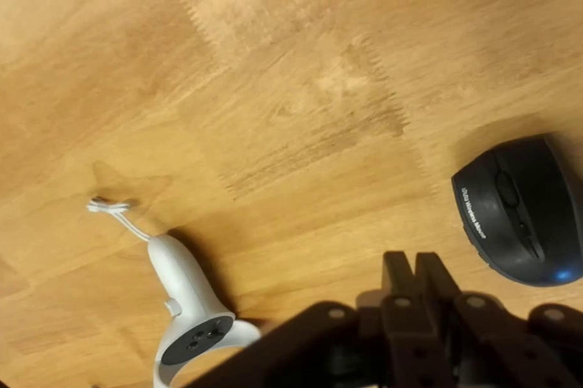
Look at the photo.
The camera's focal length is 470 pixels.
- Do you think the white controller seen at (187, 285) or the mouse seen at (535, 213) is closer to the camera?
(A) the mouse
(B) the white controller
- A
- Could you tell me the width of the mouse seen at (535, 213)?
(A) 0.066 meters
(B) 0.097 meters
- A
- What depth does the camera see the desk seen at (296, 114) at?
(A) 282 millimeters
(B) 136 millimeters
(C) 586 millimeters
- A
